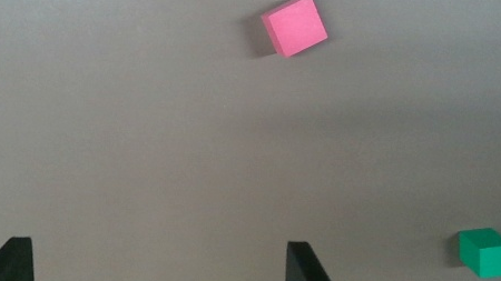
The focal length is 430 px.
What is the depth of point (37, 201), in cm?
67.4
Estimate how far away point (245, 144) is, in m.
0.646
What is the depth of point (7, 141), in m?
0.654
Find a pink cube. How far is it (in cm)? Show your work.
Pixel: (293, 24)
Edge pixels: (271, 36), (319, 15)
Size in pixels = sqrt((319 - 271)**2 + (36 - 15)**2) = 52 px
Real size ~ 6.5 cm
Distance = focal length * real size / size in pixels = 430 * 6.5 / 52 = 53.8 cm
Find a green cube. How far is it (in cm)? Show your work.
Pixel: (487, 252)
Edge pixels: (486, 228), (486, 277)
Size in pixels = 277 - 228 = 49 px
Real size ~ 7.3 cm
Distance = focal length * real size / size in pixels = 430 * 7.3 / 49 = 64.1 cm
